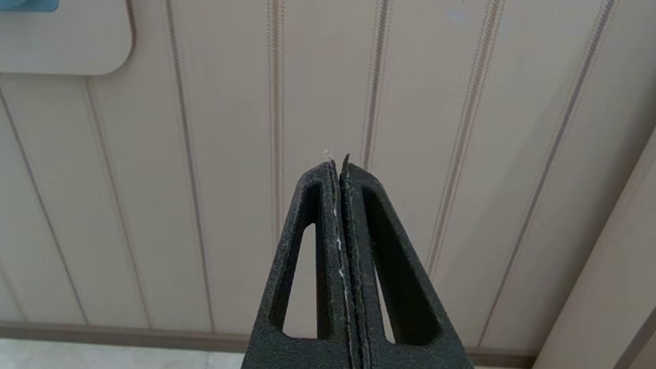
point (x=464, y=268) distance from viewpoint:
32.7 inches
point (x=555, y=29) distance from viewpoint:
23.8 inches
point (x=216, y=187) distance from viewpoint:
29.0 inches
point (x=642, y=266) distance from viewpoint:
25.1 inches
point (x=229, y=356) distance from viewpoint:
37.2 inches
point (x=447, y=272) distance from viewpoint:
33.0 inches
